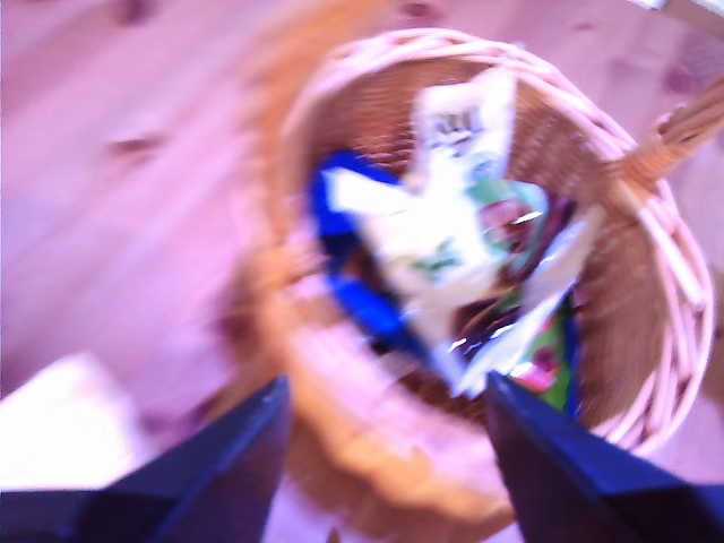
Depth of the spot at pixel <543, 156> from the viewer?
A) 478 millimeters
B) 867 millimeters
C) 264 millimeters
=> C
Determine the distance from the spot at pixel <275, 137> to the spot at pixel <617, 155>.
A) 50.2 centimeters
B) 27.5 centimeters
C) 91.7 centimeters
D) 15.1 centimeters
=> D
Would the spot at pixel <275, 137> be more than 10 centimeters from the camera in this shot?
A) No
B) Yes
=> B
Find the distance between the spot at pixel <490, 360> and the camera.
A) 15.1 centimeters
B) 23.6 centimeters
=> B
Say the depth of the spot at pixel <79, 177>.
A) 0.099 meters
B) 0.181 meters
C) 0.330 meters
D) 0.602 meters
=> C
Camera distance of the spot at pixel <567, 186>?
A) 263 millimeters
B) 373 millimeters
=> A
